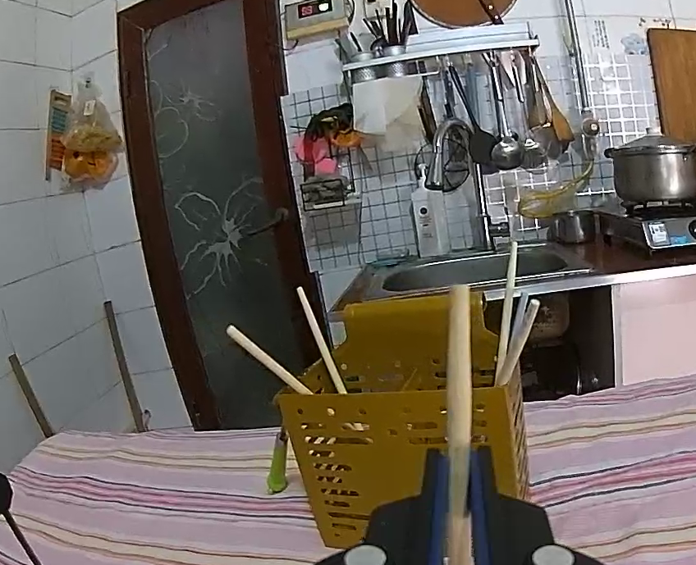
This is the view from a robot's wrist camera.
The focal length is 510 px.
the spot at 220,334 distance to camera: 1.8 meters
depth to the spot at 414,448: 0.3 meters
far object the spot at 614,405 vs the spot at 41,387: the spot at 41,387
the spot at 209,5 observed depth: 1.6 meters
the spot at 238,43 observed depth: 1.6 meters
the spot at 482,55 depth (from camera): 1.4 meters
